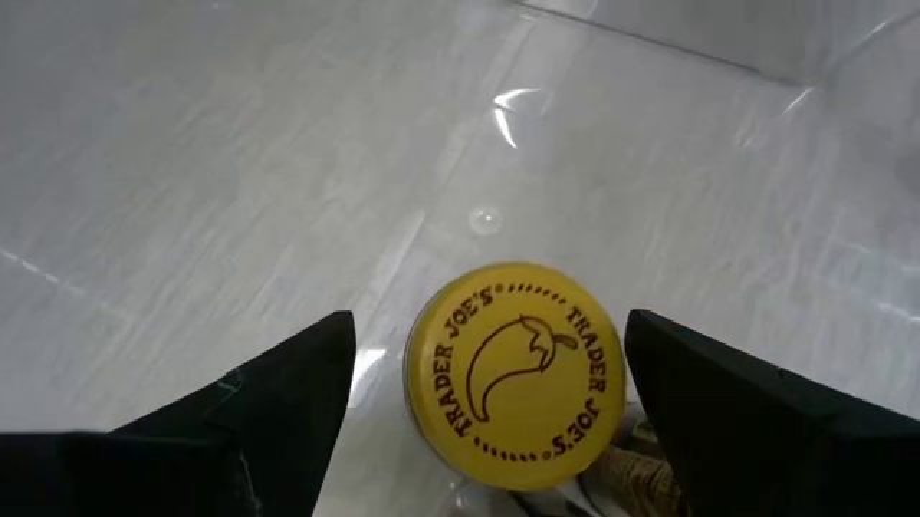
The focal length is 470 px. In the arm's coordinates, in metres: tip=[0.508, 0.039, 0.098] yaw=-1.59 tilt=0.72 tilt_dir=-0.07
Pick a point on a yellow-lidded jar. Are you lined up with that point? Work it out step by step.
Yellow-lidded jar: pixel (519, 376)
Spot straight below the gripper: (504, 336)
Gap right in the picture: about 0.002 m
Gap up in the picture: about -0.010 m
Picture right, in the arm's axes = (cos(yaw), sin(yaw)) = (cos(-1.59), sin(-1.59)) = (-0.019, -1.000)
Picture up, in the arm's axes = (-sin(yaw), cos(yaw)) = (1.000, -0.019)
Move = gap right * picture right + gap up * picture up = 0.002 * (-0.019, -1.000) + (-0.010) * (1.000, -0.019) = (-0.010, -0.002) m
New position = tip + move = (0.508, 0.039) + (-0.010, -0.002) = (0.498, 0.037) m
Length of the move = sqrt((-0.010)^2 + (-0.002)^2) = 0.010 m
Lined up (within 0.02 m)? 0.010 < 0.02, so yes
